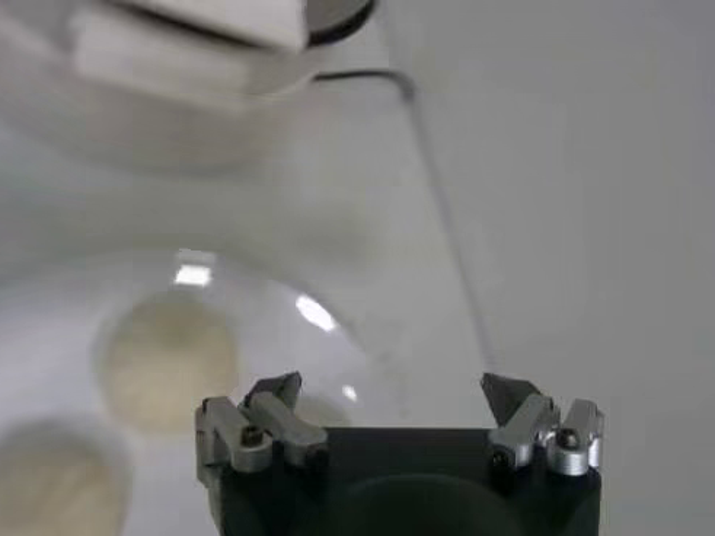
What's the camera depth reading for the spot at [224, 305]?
13.1 in
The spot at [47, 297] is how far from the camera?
10.8 in
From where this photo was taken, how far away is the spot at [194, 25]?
9.4 in
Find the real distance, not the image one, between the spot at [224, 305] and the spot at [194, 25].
6.8 in
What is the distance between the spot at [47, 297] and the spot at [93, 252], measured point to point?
1.9 in
